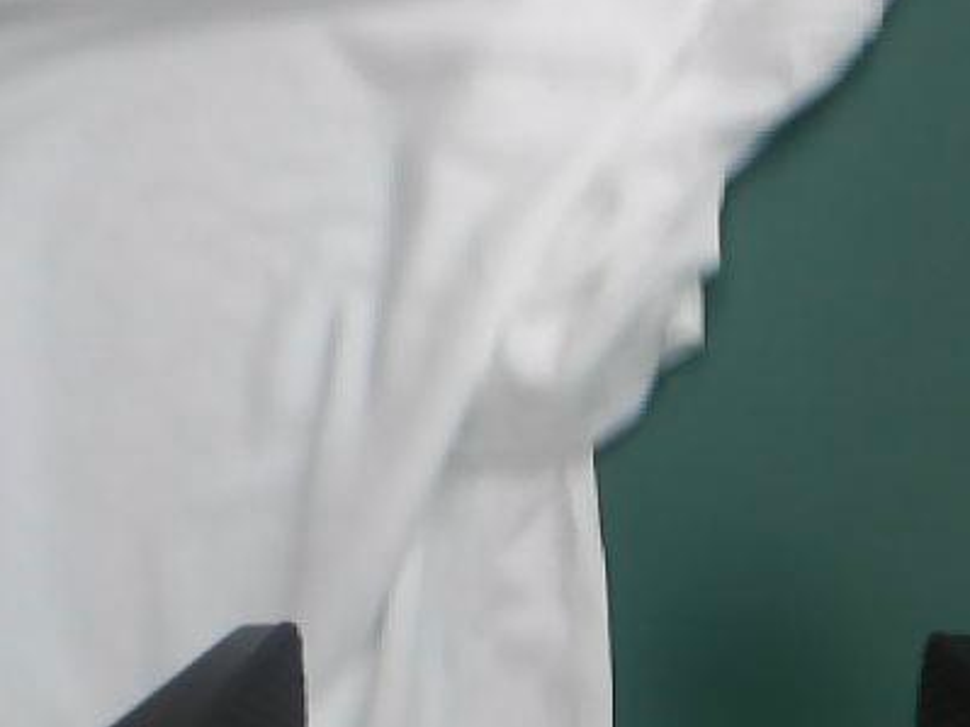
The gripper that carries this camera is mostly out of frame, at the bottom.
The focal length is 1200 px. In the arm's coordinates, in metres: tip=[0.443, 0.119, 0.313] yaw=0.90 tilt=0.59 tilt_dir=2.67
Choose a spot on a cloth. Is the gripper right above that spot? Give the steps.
Cloth: pixel (273, 205)
Where the gripper would land: (702, 680)
Offset right in the picture ≈ -0.136 m
Offset up in the picture ≈ 0.146 m
Picture right, in the arm's axes = (cos(yaw), sin(yaw)) = (cos(0.90), sin(0.90)) = (0.622, 0.783)
Picture up, in the arm's axes = (-sin(yaw), cos(yaw)) = (-0.783, 0.622)
Move = offset right × picture right + offset up × picture up = -0.136 × (0.622, 0.783) + 0.146 × (-0.783, 0.622) = (-0.199, -0.016) m
Target = tip + move = (0.443, 0.119) + (-0.199, -0.016) = (0.244, 0.103) m
Length of the move = √((-0.199)² + (-0.016)²) = 0.200 m
Lined up (within 0.02 m)? 0.200 ≥ 0.02, so no
